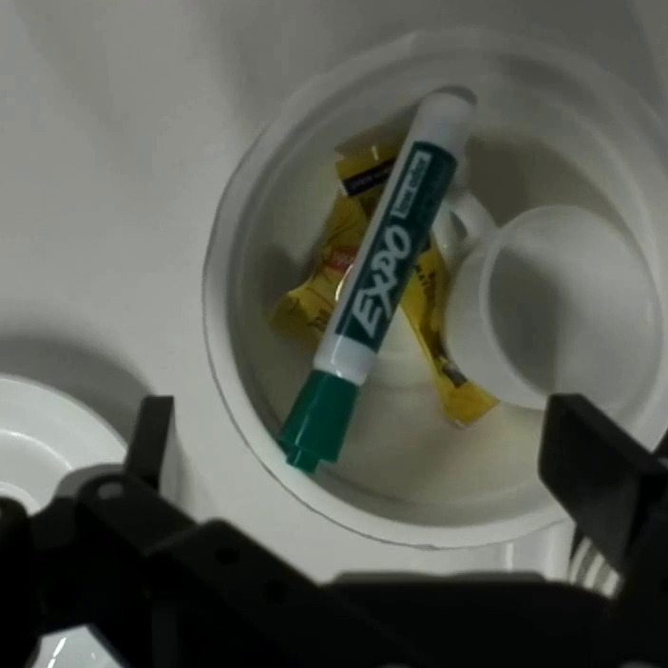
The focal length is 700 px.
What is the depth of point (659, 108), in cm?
25.6
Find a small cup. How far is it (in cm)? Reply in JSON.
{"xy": [599, 308], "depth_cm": 20.3}
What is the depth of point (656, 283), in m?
0.204
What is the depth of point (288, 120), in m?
0.201
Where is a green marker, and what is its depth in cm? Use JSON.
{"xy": [384, 268], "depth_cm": 18.9}
